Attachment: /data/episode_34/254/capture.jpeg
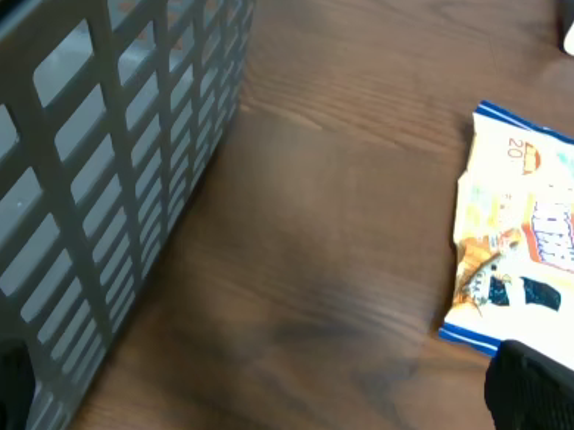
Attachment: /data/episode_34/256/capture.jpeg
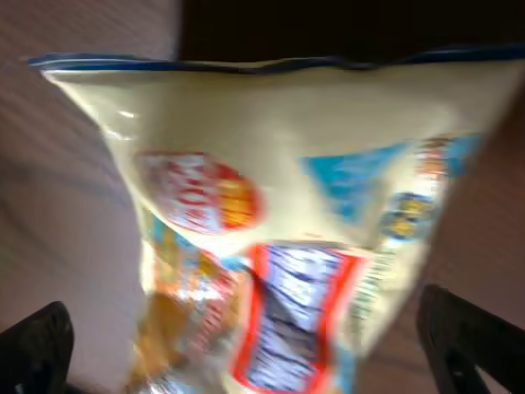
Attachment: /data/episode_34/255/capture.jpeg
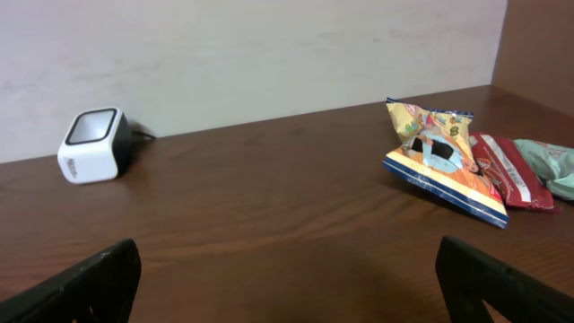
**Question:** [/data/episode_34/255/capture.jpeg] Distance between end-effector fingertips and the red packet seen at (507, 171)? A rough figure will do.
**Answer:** My estimate: 14 inches.

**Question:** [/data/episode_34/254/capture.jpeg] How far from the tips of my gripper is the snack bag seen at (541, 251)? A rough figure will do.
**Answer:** About 13 inches straight-line.

